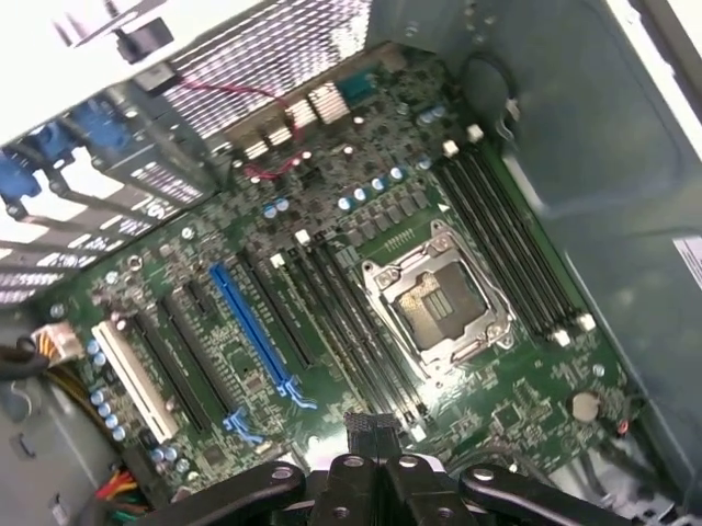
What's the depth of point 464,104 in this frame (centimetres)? 30.3 centimetres
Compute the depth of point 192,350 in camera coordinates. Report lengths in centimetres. 28.5 centimetres
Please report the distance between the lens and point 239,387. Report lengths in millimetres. 290 millimetres
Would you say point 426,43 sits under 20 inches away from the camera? yes
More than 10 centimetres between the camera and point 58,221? yes
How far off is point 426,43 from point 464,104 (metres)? 0.070 metres
